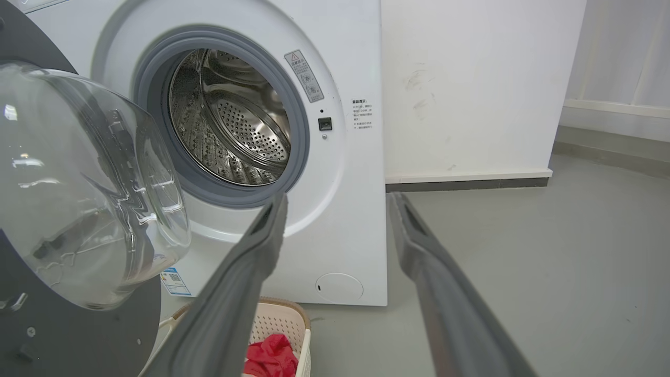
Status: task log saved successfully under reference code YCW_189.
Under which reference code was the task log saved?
Reference code YCW_189
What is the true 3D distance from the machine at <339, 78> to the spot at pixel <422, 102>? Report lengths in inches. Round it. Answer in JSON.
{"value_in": 26}
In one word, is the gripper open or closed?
Open
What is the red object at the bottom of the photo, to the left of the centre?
It is a piece of red fabric.
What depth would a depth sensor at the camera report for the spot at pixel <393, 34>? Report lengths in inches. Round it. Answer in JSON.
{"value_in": 34}
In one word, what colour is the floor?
Grey
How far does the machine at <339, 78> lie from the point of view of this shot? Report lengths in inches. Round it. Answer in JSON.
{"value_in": 15}
